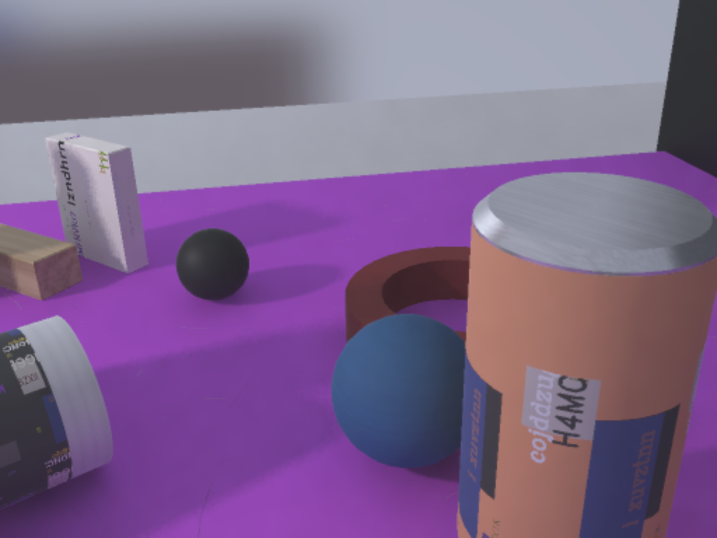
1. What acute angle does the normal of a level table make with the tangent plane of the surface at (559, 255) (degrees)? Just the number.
45
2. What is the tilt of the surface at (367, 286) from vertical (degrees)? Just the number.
90
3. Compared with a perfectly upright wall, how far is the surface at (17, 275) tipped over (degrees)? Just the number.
0
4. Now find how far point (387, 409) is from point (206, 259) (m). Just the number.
0.171
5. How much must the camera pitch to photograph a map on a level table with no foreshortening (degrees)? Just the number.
64
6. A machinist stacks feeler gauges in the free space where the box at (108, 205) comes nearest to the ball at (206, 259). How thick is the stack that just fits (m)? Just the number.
0.045
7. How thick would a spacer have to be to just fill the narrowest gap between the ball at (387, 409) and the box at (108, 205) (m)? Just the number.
0.200
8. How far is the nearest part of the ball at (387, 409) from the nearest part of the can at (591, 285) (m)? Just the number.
0.007
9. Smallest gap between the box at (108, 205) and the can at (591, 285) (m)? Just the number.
0.265
